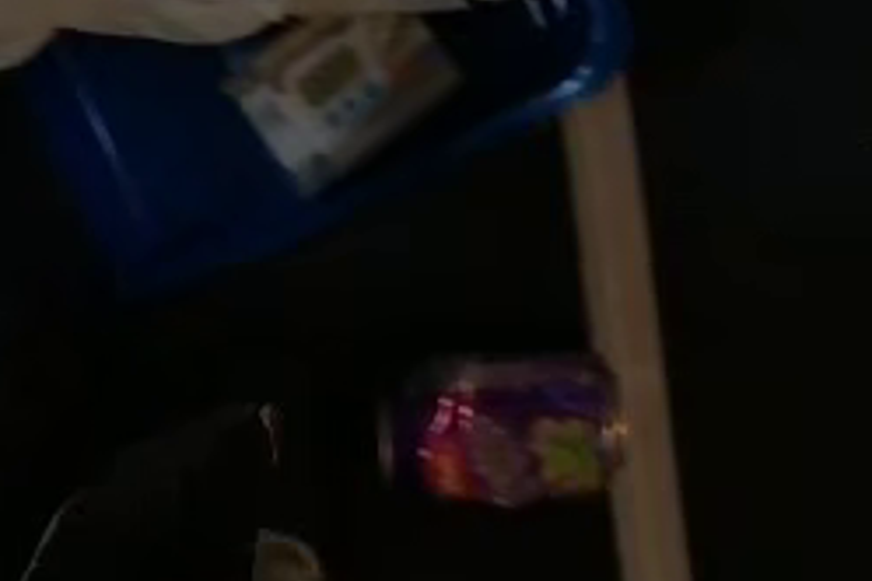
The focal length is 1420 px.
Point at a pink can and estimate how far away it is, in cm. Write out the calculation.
Location: (506, 421)
Edges: (380, 437), (614, 428)
Apparent size = sqrt((614 - 380)^2 + (437 - 428)^2) = 234 px
Real size: about 9.2 cm
Depth = focal length * real size / apparent size = 1420 * 9.2 / 234 = 55.8 cm
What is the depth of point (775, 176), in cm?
58.3
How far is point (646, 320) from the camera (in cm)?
58.0
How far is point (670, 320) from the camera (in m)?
0.582
